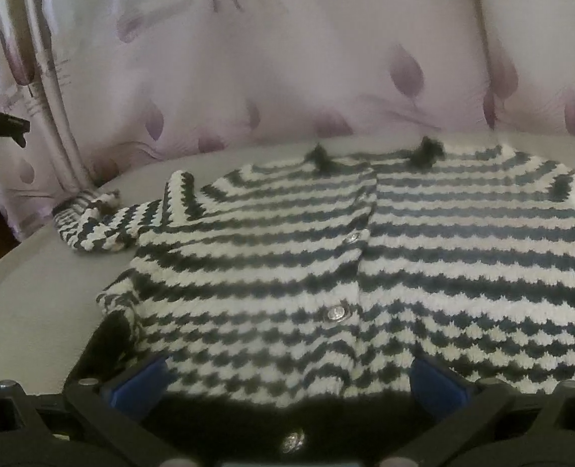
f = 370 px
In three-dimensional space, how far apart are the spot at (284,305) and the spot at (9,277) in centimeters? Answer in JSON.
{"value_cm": 47.6}
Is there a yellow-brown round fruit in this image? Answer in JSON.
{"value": false}
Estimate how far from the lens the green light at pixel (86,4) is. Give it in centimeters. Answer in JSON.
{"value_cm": null}
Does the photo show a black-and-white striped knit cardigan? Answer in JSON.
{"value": true}
